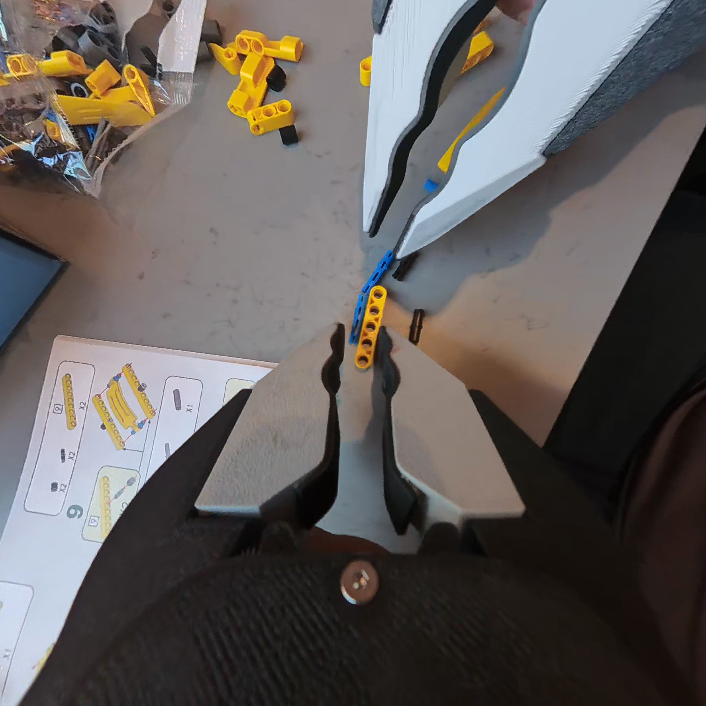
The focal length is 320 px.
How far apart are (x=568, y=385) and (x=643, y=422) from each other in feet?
0.476

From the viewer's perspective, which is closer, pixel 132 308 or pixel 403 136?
pixel 403 136

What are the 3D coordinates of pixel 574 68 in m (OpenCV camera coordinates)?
(0.059, -0.075, 0.085)

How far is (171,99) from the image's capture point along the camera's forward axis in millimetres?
170

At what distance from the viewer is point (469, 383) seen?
151 millimetres

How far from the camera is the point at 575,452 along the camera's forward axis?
0.809 ft

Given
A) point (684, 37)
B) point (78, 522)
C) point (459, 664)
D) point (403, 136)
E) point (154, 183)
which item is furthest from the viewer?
point (154, 183)

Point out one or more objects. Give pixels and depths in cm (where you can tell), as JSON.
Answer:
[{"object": "grey table", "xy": [228, 244], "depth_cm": 16.6}, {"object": "instruction booklet", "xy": [104, 431], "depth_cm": 15.7}, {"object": "yellow five-hole beam", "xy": [369, 327]}]

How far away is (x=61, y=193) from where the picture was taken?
17.5 cm

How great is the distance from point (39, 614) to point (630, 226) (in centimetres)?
32.5

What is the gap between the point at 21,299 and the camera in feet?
0.521

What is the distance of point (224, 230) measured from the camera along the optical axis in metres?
0.167

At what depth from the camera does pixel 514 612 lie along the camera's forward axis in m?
0.045

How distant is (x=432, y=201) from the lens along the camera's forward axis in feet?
0.389

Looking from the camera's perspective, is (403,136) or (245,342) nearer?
(403,136)

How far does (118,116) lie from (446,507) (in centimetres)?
22.9

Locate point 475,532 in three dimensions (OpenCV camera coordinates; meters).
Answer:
(0.023, 0.034, 0.059)

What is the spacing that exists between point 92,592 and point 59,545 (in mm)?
140
